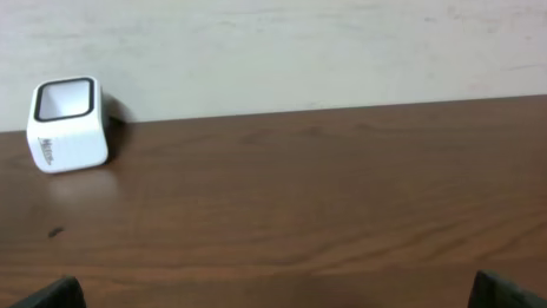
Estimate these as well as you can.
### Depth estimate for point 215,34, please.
55.8 cm

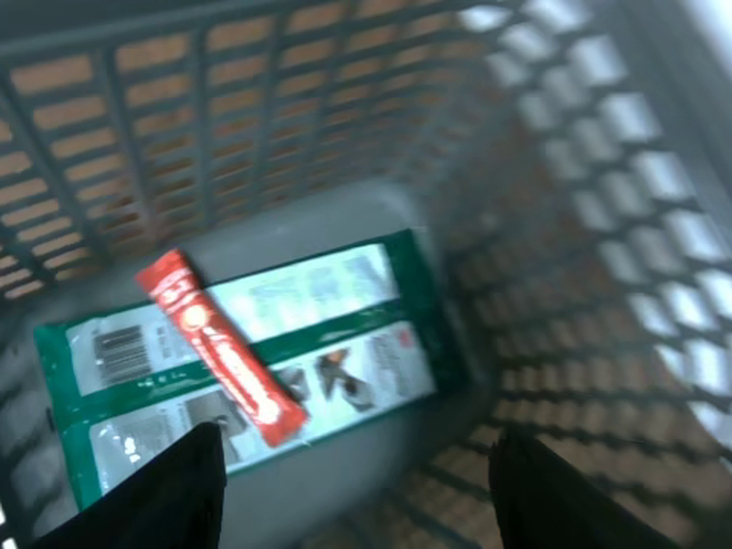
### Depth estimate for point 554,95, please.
28.4 cm

